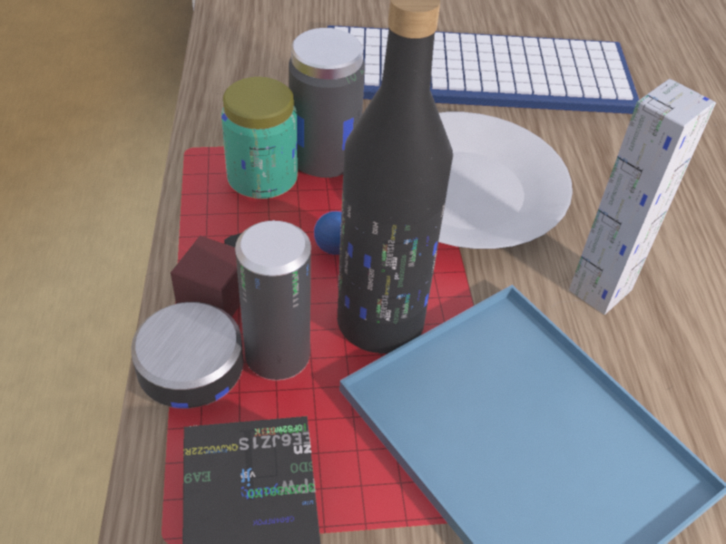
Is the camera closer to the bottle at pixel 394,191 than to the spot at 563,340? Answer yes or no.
yes
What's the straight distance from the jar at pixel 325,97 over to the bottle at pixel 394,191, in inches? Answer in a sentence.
They're about 9.1 inches apart.
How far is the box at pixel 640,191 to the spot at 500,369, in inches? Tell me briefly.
Roughly 7.1 inches in a straight line.
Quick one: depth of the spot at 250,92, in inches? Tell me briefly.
Looks like 29.6 inches.
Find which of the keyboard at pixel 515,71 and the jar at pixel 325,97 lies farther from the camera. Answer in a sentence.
I'd go with the keyboard.
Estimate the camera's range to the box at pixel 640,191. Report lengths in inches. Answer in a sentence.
It's about 24.7 inches away.
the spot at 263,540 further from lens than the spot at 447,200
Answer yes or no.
no
